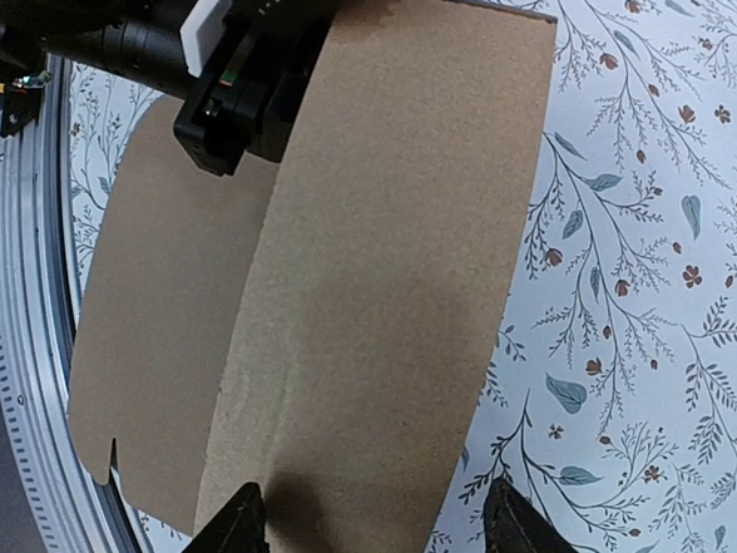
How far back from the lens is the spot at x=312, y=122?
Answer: It's 0.109 m away.
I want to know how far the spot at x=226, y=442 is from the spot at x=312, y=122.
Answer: The distance is about 0.088 m.
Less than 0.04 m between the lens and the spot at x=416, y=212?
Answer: No
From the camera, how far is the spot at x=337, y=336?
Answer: The camera is 0.102 m from the spot at x=337, y=336.
